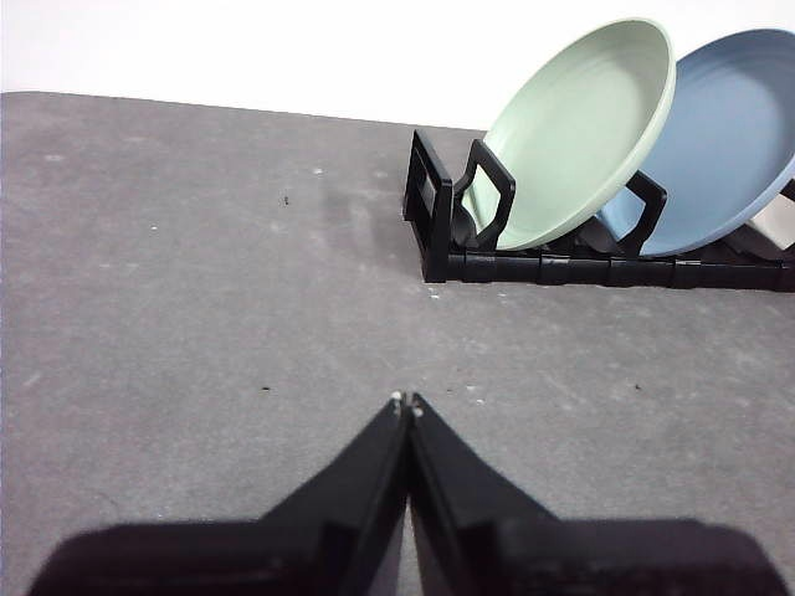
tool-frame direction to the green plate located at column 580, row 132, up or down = up
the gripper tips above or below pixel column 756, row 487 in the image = above
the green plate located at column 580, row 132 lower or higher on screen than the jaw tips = higher
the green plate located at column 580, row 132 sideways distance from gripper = 14.0 cm right
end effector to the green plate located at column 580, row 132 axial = 35.9 cm
